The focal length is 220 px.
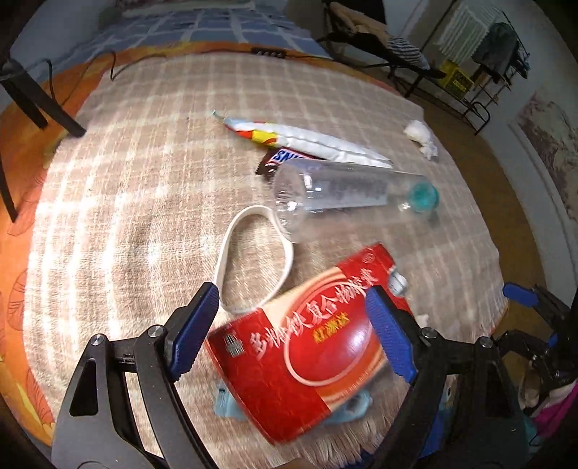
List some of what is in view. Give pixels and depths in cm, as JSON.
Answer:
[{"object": "red carton", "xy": [307, 346], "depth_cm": 11.3}]

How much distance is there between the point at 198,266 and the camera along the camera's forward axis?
0.138m

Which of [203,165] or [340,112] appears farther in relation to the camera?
[340,112]

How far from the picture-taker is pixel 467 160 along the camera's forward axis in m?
1.245

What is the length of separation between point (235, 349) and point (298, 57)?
19.27 inches

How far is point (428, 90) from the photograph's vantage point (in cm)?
170.7

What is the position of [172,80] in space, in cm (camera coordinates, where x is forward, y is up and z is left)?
(21.5, 19.5, 15.4)

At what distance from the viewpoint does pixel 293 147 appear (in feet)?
0.646

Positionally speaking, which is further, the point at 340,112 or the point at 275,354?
the point at 340,112

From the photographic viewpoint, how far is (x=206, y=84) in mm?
227

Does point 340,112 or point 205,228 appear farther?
point 340,112

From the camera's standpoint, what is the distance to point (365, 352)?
0.389ft

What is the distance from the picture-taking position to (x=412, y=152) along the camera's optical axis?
30.4 centimetres

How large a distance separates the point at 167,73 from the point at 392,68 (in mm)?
1458

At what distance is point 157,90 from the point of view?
0.660ft

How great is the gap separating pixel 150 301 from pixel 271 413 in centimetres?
10.0

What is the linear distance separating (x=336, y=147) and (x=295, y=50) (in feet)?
1.440

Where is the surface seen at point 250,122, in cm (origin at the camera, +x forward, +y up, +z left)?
(19.4, 10.1, 3.7)
